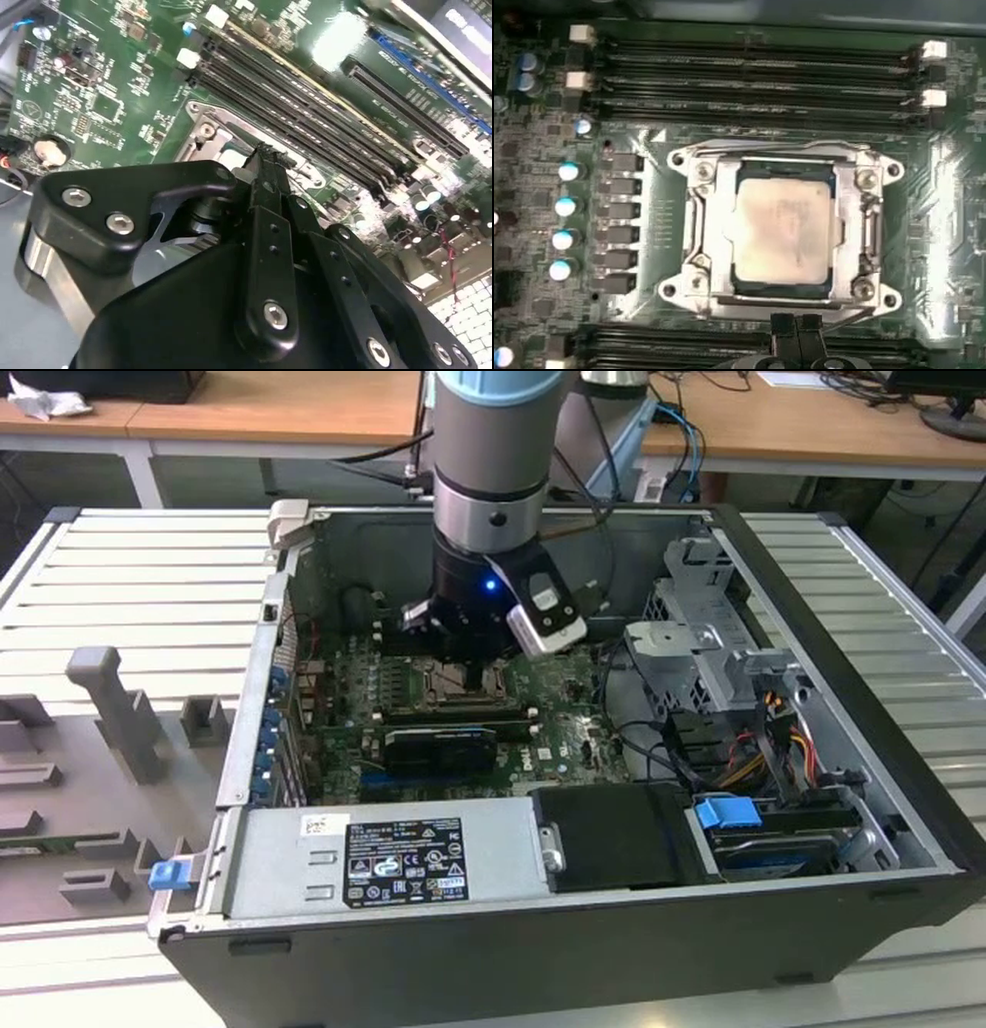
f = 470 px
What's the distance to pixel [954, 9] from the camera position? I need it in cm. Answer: 18.1
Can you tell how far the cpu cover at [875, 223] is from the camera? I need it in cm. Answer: 19.4
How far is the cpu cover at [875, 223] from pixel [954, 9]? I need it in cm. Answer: 9.4
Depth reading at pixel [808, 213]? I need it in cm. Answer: 19.3
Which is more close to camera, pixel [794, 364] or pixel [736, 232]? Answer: pixel [794, 364]
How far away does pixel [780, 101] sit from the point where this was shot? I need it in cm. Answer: 20.2
